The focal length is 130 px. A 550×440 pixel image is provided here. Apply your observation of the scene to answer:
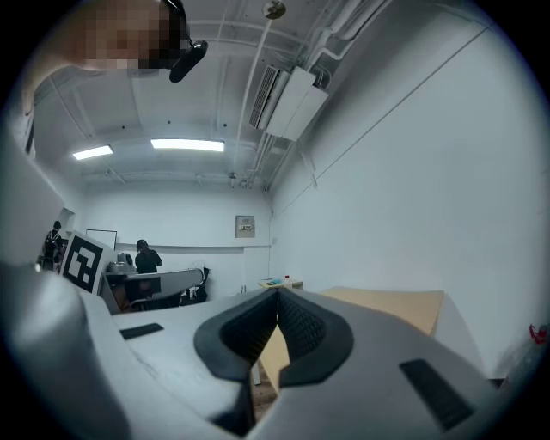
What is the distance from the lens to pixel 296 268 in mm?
2175

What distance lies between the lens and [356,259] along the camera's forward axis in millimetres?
1133

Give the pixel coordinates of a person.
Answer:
(147, 257)

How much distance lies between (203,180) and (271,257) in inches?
103.36

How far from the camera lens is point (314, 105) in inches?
51.72

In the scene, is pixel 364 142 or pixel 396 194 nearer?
pixel 396 194

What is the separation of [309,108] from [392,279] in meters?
2.110

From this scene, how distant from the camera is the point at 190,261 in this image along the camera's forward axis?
2.545 metres

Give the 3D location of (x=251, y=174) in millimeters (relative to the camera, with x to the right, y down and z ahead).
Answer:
(-624, -1170, 3018)

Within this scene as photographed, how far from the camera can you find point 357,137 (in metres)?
1.084

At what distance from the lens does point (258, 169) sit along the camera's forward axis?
2.896 metres

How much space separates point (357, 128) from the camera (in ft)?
3.534

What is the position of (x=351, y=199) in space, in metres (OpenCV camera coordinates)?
(0.772, -0.237, 1.216)

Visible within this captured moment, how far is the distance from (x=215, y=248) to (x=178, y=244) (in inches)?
33.95

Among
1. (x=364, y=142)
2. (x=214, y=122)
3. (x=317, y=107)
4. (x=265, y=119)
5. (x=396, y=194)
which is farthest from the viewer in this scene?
(x=214, y=122)

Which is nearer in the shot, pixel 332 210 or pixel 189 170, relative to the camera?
pixel 332 210

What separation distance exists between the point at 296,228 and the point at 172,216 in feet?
9.335

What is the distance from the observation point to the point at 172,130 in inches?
70.53
